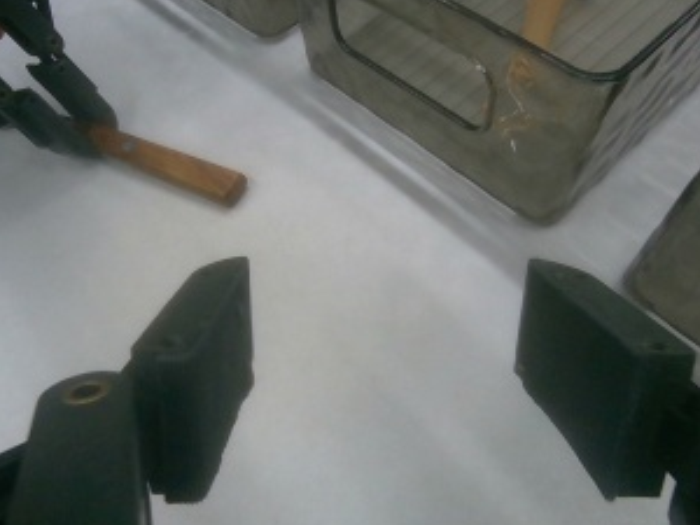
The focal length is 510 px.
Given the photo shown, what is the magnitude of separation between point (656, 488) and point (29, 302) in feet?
0.751

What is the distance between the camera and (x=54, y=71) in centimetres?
22.8

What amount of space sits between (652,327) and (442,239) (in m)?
0.134

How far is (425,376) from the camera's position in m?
0.180

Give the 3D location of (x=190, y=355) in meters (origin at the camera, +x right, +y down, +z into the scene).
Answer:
(-0.021, 0.012, 0.067)

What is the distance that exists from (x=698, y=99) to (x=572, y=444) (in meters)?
0.210

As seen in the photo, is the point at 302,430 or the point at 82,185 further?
the point at 82,185

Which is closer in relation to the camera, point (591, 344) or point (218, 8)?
point (591, 344)

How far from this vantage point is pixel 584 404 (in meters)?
0.080

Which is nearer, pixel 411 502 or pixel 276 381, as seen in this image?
pixel 411 502

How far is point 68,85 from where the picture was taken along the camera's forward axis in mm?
234

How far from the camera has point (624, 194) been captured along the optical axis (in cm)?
20.6

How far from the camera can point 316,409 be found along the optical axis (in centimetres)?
17.8

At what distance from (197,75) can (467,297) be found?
18.9cm

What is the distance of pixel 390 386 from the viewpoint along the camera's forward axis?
18.0cm

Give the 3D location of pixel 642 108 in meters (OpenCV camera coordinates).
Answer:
(0.103, -0.054, 0.178)

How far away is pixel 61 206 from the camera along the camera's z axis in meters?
0.237

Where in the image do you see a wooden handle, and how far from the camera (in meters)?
[173,169], 0.229 meters
